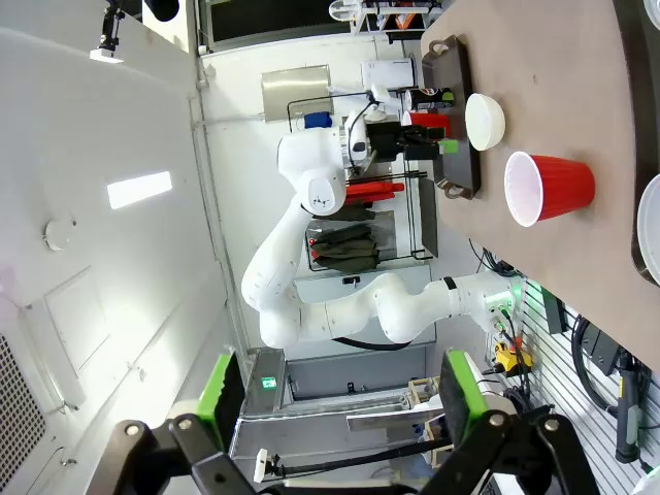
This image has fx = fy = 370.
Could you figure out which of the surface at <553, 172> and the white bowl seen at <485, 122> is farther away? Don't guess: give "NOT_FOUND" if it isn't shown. the white bowl seen at <485, 122>
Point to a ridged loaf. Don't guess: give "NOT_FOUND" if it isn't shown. NOT_FOUND
